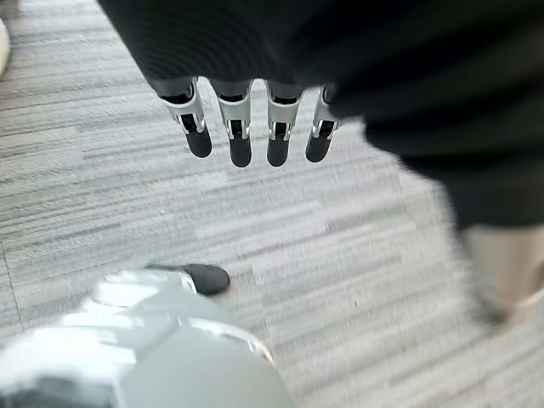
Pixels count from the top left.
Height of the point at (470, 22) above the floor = 57.3 cm
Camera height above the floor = 60.6 cm
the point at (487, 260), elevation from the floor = 52.7 cm
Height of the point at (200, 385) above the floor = 39.4 cm
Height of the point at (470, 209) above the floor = 53.8 cm
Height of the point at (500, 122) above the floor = 56.4 cm
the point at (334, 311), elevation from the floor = 0.0 cm
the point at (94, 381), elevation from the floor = 38.8 cm
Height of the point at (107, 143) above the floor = 0.0 cm
